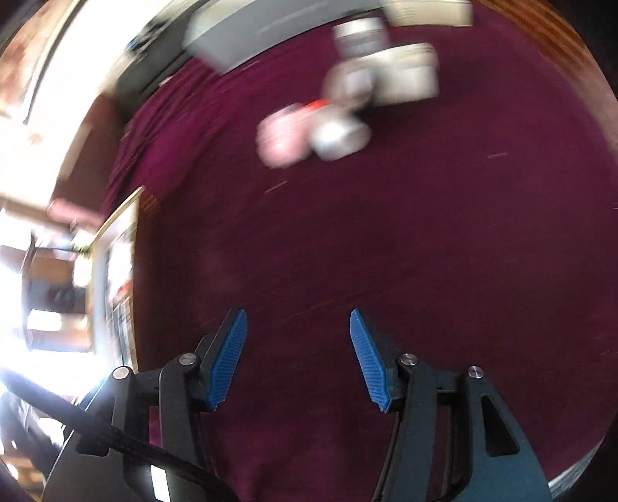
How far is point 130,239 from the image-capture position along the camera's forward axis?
0.857 ft

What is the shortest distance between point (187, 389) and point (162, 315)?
0.777ft

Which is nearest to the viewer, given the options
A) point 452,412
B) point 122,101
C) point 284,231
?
point 452,412

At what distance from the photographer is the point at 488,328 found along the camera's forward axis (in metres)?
0.12

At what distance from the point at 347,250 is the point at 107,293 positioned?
1.487 feet

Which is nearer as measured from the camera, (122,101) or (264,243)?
(264,243)

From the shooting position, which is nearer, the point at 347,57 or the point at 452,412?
the point at 452,412

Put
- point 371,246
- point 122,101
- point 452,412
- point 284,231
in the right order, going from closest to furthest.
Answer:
point 452,412 → point 371,246 → point 284,231 → point 122,101

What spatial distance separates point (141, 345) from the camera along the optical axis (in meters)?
0.23

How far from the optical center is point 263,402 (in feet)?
0.58

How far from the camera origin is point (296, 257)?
18.8 cm

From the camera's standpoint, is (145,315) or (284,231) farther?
(145,315)

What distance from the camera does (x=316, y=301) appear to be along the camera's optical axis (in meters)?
0.17

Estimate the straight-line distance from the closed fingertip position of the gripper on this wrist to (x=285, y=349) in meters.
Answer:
0.06

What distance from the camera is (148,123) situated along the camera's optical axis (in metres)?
0.41

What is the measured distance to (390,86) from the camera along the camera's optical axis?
0.486 feet

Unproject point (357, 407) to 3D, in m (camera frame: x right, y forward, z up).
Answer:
(0.042, 0.143, -0.109)

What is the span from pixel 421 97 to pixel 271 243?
0.19 metres

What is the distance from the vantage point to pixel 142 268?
0.26 metres

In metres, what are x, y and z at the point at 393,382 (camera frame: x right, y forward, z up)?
(0.031, 0.066, -0.041)

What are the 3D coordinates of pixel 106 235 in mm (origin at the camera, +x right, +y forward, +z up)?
(-349, 327, 38)

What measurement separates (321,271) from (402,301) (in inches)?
2.46

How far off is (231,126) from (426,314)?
288 millimetres

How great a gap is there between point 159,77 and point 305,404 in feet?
5.17

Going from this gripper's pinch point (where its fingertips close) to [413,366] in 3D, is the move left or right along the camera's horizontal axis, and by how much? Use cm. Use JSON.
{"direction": "right", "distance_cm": 3.9}

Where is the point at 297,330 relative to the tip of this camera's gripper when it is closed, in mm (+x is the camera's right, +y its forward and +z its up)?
(-2, 47, -20)

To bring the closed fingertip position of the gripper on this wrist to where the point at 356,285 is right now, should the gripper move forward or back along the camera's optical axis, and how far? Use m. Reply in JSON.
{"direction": "forward", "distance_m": 0.034}
